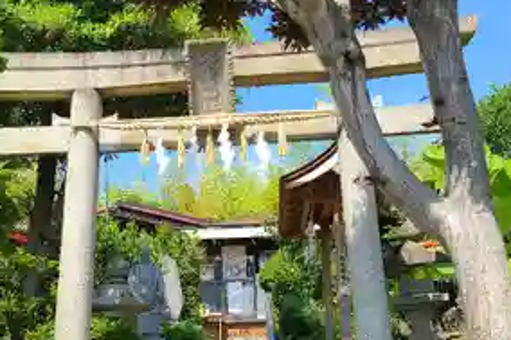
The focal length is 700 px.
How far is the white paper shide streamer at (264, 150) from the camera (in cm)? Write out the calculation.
Edge pixels: (258, 132), (267, 169)
Actual span ≈ 32.7 cm
Span in pixels = √((267 - 258)² + (169 - 132)²) = 38 px
Depth = focal length × actual span / span in pixels = 700 × 32.7 / 38 = 602.4 cm
